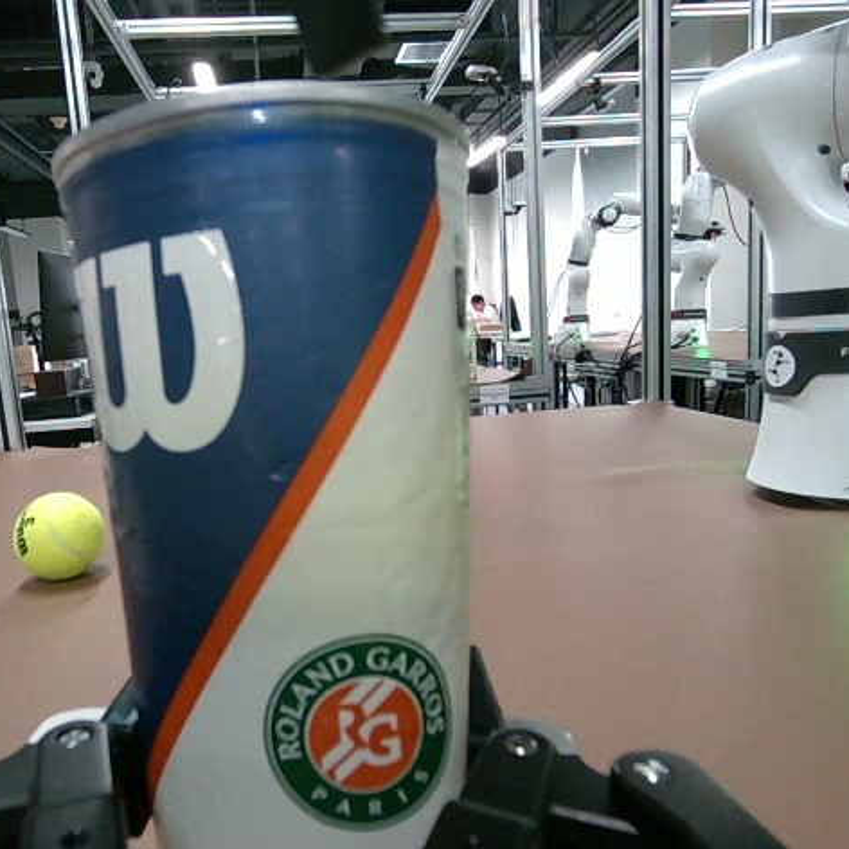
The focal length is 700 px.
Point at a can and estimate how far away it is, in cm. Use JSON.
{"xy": [274, 484], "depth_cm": 10.1}
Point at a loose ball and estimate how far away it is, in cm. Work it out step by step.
Position in the image: (62, 535)
Edges: (59, 491), (59, 580)
Size in pixels = 580 − 491 = 89 px
True size ≈ 6.9 cm
Distance = focal length × true size ÷ size in pixels = 700 × 6.9 ÷ 89 = 54.3 cm
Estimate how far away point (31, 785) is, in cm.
10.4
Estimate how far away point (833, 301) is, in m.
0.562
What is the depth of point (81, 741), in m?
0.113
